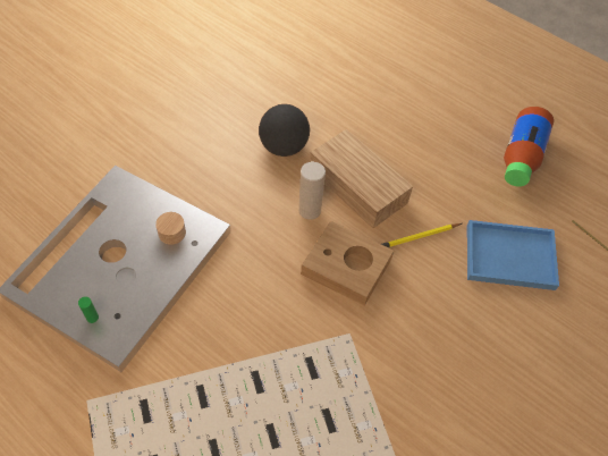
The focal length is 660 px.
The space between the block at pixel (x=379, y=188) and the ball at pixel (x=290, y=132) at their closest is 0.017 m.
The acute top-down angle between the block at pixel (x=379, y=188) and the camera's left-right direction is 49°.
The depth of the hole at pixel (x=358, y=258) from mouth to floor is 0.017 m.
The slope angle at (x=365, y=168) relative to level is 0°.
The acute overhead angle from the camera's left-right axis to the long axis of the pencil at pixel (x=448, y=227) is 20°.
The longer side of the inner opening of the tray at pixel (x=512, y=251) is 0.095 m.
